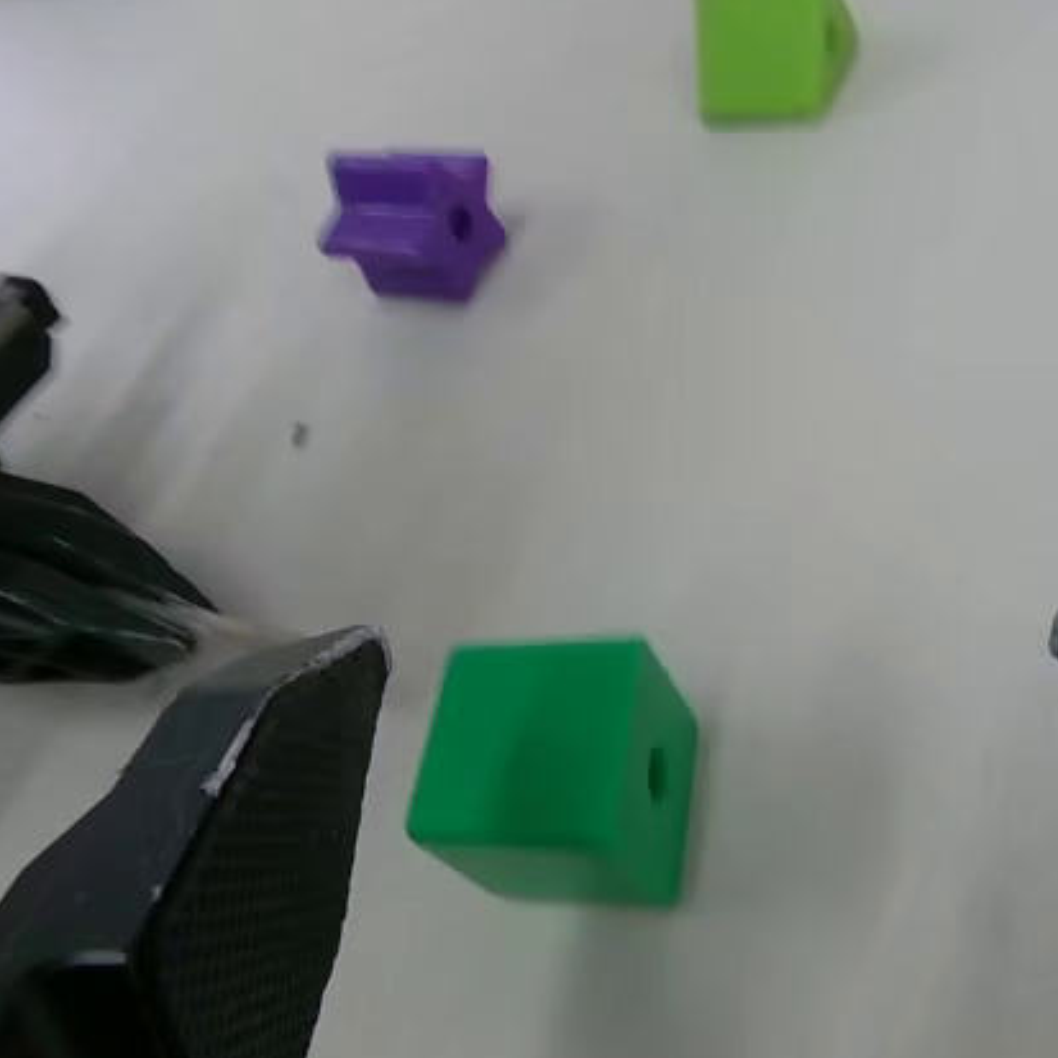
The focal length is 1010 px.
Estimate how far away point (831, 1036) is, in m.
0.130
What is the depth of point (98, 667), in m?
0.182
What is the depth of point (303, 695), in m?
0.079
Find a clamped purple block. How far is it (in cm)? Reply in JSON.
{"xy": [418, 226], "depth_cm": 22.3}
